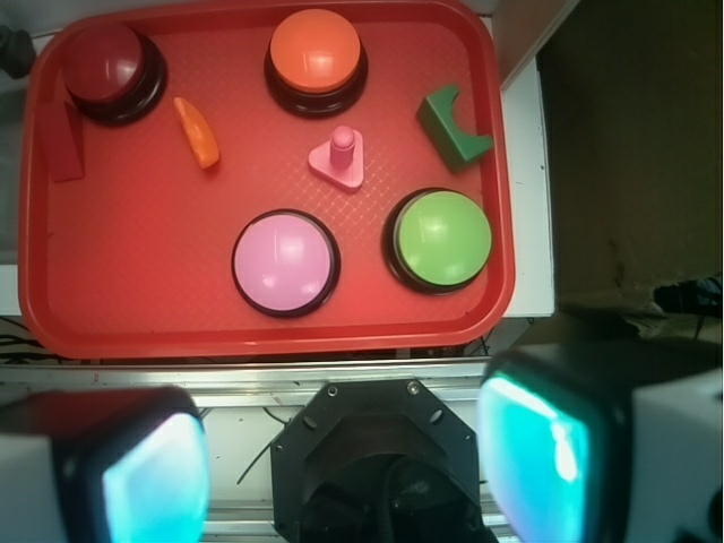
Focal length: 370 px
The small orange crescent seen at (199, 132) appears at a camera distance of 28.5cm.
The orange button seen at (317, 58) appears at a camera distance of 27.4cm.
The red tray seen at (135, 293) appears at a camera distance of 29.3cm.
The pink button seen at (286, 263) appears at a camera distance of 26.3cm.
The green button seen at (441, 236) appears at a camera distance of 27.4cm.
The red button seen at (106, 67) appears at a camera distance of 27.1cm.
